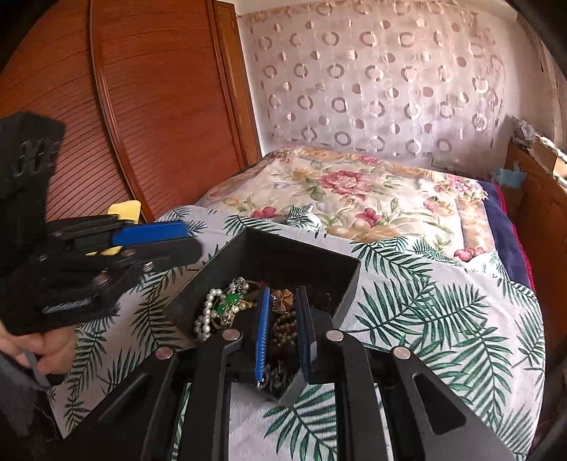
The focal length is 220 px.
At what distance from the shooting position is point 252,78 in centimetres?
174.2

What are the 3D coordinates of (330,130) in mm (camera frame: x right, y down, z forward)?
(444, -1005, 1806)

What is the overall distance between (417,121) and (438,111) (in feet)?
0.74

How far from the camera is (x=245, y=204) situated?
882 millimetres

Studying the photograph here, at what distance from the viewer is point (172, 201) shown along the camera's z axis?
0.94 meters

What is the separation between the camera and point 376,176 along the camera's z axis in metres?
1.02

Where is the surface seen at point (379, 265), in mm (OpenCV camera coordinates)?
(113, 30, 237)

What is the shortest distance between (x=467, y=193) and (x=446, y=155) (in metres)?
0.89

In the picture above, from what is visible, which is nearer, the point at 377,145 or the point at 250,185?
the point at 250,185

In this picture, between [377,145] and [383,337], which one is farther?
[377,145]

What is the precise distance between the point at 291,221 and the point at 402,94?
155.9 cm

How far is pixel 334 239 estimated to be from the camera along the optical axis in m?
0.28

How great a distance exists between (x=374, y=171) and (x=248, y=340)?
3.852 feet

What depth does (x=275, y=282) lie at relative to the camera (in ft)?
0.77

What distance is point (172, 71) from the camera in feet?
2.26

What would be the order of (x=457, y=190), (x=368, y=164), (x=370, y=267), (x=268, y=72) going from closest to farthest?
(x=370, y=267), (x=457, y=190), (x=368, y=164), (x=268, y=72)

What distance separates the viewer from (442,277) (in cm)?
20.1

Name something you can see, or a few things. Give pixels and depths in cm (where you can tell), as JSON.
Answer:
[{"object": "bronze flower brooch", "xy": [283, 298], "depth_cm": 20.7}, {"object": "leaf-print cloth", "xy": [425, 319], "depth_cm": 17.1}, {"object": "pearl necklace", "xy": [205, 315]}, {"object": "black open box", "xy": [212, 279], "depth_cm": 20.6}, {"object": "wooden wardrobe", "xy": [149, 106], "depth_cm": 67.5}]
